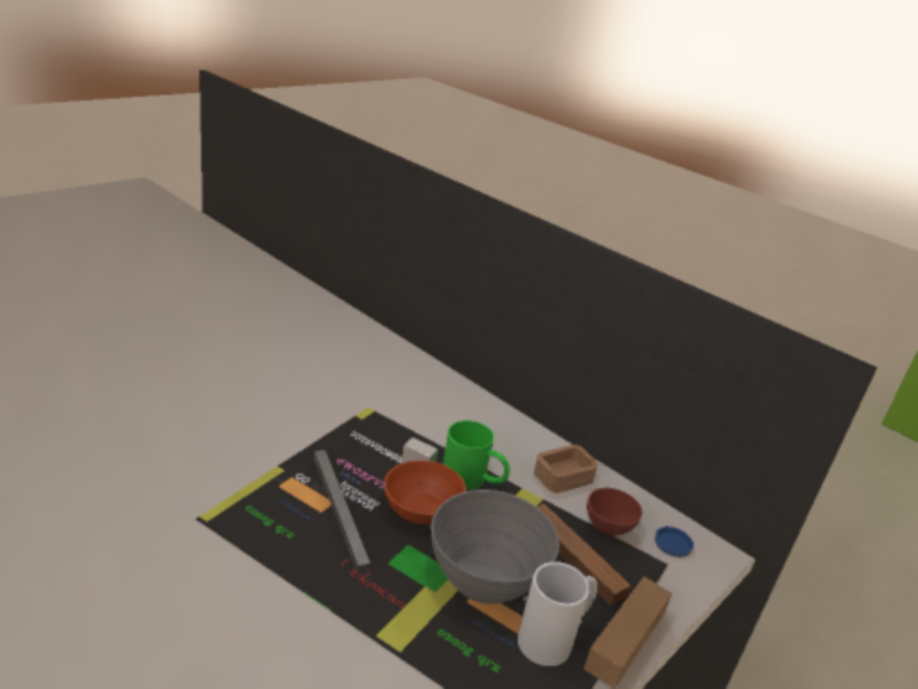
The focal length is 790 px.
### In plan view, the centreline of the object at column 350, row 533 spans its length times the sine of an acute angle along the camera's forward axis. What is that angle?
approximately 68 degrees

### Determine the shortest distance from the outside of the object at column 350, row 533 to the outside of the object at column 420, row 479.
approximately 2.2 inches

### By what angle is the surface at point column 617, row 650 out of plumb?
approximately 89 degrees

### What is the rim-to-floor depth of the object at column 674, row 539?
approximately 0.3 inches

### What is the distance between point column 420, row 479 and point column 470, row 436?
approximately 4.4 inches

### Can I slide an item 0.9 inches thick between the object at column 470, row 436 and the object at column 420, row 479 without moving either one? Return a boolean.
false

